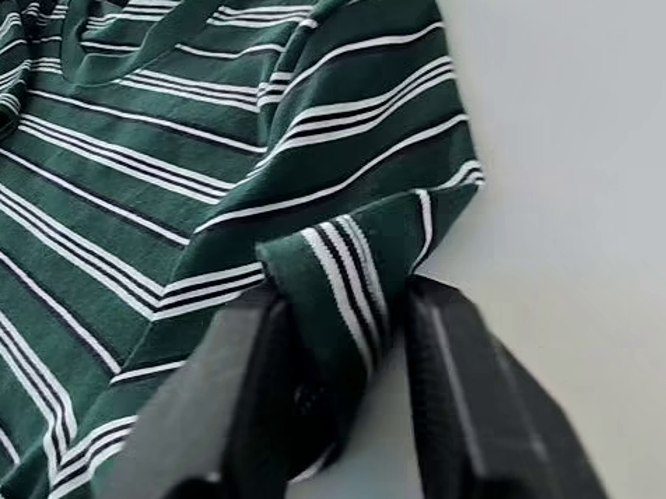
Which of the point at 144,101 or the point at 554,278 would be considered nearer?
the point at 554,278

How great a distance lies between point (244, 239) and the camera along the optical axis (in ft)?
0.36

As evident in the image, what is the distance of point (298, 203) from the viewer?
112mm

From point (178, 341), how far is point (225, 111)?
8.4cm

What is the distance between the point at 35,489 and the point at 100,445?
0.095 feet

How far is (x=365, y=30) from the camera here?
12.4 cm

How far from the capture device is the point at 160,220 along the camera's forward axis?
143 millimetres

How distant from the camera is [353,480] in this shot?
79 mm

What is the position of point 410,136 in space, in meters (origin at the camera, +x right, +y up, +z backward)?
(0.022, 0.031, -0.117)

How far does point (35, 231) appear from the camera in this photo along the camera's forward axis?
176 millimetres

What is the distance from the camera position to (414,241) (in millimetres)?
94

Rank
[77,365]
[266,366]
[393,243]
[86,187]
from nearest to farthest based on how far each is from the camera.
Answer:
[266,366] < [393,243] < [77,365] < [86,187]

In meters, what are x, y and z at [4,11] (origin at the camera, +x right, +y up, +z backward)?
(-0.202, 0.147, -0.275)

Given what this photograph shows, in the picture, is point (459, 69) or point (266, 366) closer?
point (266, 366)

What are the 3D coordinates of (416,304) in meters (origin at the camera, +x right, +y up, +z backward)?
(0.016, -0.010, -0.078)

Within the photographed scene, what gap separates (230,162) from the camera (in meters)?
0.14

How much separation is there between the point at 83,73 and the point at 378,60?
168 mm

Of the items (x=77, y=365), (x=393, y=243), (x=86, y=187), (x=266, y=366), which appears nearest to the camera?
(x=266, y=366)

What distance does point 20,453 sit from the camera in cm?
12.4

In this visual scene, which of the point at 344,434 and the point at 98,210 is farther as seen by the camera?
the point at 98,210

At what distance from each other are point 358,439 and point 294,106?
0.09 meters

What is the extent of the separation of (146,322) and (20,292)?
0.233 ft

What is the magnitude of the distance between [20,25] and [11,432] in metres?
0.25
